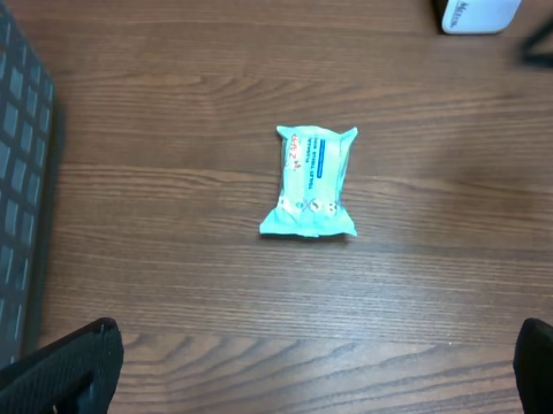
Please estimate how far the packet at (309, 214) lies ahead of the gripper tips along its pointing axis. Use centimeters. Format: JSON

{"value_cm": 23.2}

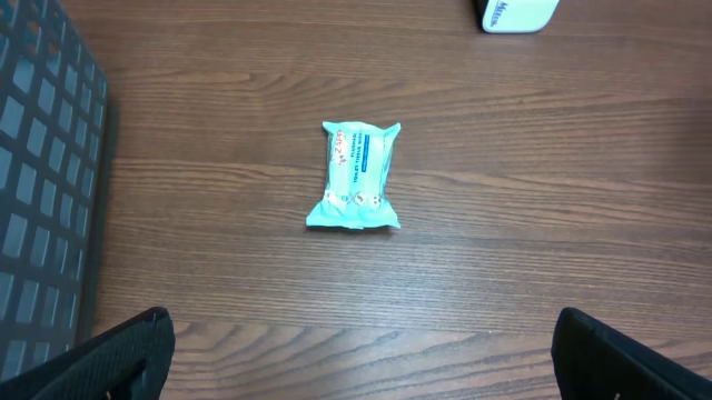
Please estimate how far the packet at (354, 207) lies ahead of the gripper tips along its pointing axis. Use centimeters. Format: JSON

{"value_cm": 23.2}

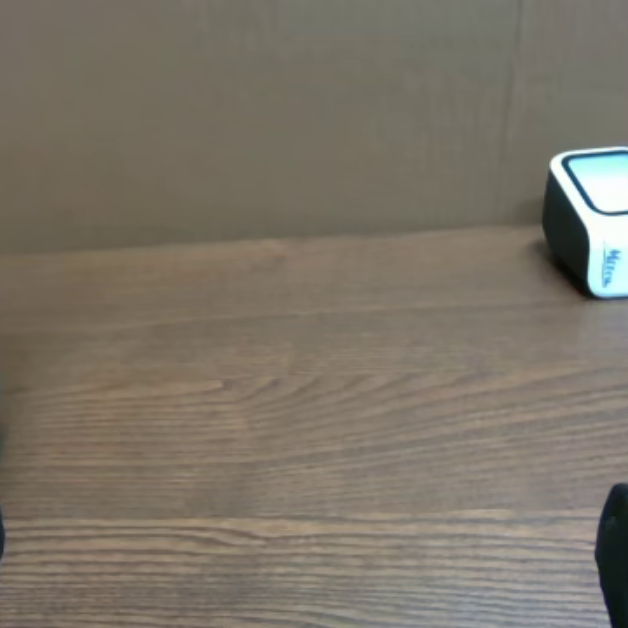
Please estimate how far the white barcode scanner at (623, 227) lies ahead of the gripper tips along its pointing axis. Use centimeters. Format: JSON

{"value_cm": 35.4}

